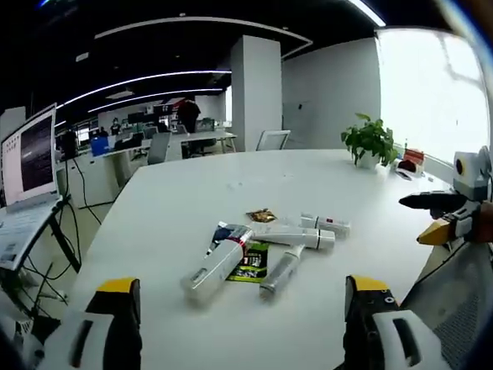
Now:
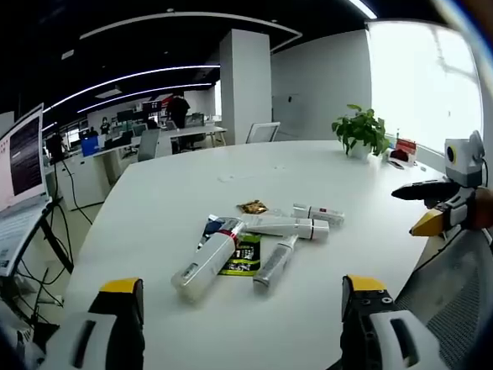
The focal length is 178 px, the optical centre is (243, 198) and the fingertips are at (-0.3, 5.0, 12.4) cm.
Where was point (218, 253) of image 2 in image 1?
[227, 260]
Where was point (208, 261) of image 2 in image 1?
[217, 267]
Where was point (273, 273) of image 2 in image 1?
[279, 281]
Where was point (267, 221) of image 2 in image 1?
[275, 230]
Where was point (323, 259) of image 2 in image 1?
[329, 268]
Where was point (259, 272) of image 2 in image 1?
[266, 279]
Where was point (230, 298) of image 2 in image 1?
[237, 303]
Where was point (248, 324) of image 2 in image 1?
[253, 328]
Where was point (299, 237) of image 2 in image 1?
[305, 246]
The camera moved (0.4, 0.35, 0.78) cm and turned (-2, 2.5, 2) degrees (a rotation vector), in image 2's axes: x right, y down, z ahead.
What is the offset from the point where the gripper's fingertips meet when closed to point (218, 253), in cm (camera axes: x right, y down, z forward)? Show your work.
Match in image 1: (227, 260)
Lens distortion: small
With the camera's turn undone = (227, 260) rotated by (2, -2.5, -2) degrees = (221, 254)
Shift in x = 221 - 218 = 3 px, too small to triangulate
Depth by eye ≈ 26.6 cm
Right of the camera ≈ -3.9 cm
Down from the camera ≈ 8.6 cm
From the fingertips = (right, down, depth) - fingertips = (-3.9, 8.6, 26.6) - (-0.3, 5.0, 12.4) = (-3.6, 3.6, 14.2) cm
Would the fingertips close on that exact spot? no
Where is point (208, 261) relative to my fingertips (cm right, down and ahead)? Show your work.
Match in image 1: (217, 267)
Lens distortion: small
With the camera's turn undone = (217, 267) rotated by (2, -2.5, -2) degrees = (212, 261)
Shift in x = 212 - 208 = 4 px, too small to triangulate
Depth by eye ≈ 24.8 cm
Right of the camera ≈ -5.2 cm
Down from the camera ≈ 9.3 cm
From the fingertips = (right, down, depth) - fingertips = (-5.2, 9.3, 24.8) - (-0.3, 5.0, 12.4) = (-4.9, 4.3, 12.4) cm
Would the fingertips close on that exact spot? no
